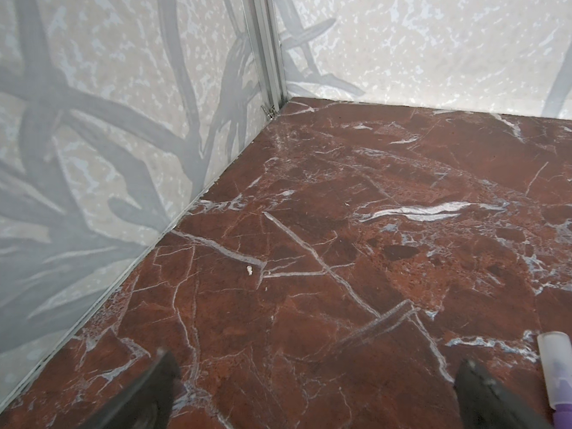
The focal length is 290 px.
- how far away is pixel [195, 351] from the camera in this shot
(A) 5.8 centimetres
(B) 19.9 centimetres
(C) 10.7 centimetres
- B
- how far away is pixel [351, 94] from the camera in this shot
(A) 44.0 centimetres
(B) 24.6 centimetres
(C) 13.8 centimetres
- A
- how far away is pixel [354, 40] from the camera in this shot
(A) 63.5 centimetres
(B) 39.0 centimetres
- B
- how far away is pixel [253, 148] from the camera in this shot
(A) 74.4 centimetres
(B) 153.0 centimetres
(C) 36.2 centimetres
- C
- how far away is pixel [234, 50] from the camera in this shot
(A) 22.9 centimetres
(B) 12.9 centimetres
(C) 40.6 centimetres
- C
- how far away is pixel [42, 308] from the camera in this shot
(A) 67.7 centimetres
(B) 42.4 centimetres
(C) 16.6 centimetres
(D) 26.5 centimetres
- D
